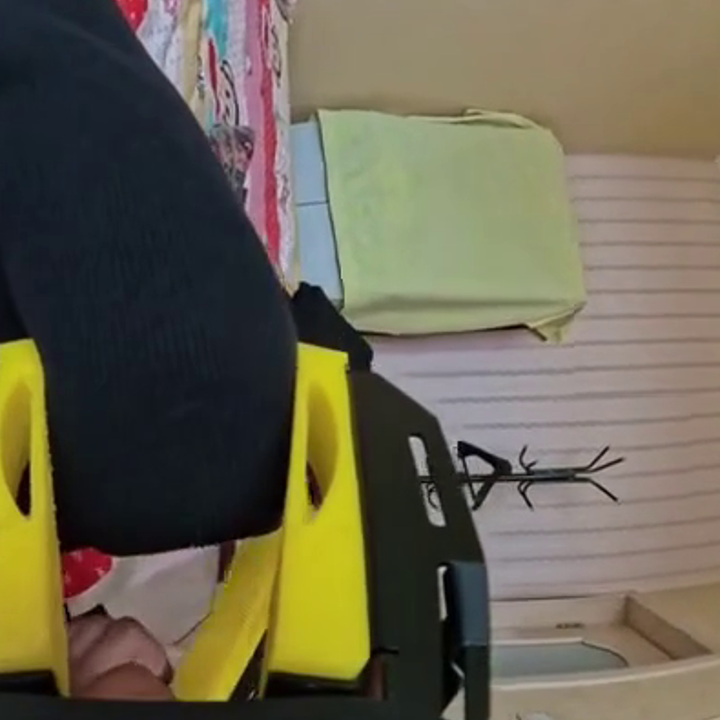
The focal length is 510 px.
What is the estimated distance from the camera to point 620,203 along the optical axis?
254.8 centimetres

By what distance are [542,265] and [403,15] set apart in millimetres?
1154

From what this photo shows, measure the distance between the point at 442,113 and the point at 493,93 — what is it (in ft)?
0.809

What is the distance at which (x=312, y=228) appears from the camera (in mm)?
2079

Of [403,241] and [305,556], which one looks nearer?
[305,556]

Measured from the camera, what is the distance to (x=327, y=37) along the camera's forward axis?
166.9 cm

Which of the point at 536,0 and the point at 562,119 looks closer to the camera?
the point at 536,0

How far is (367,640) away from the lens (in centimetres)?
6.9

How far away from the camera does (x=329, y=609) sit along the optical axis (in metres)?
0.071

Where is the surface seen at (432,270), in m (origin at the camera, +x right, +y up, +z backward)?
(0.308, 0.357, -2.146)

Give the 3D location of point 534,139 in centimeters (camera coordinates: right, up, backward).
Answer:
(84.8, 96.0, -224.4)

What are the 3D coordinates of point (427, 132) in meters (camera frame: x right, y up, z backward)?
(0.338, 0.959, -2.156)

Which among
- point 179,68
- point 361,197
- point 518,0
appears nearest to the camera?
point 179,68

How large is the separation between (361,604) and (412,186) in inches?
87.05

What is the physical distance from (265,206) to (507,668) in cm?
184.1

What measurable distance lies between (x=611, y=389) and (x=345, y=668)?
276.2 centimetres

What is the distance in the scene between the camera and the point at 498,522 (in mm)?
2388

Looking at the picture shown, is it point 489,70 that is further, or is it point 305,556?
point 489,70

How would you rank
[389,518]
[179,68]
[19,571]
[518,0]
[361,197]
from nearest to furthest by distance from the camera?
[19,571] → [389,518] → [179,68] → [518,0] → [361,197]

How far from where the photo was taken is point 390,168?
213.0cm

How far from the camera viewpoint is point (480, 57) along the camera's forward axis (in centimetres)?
185.0

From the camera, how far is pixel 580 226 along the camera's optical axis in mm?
2521

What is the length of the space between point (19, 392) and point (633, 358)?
2863mm
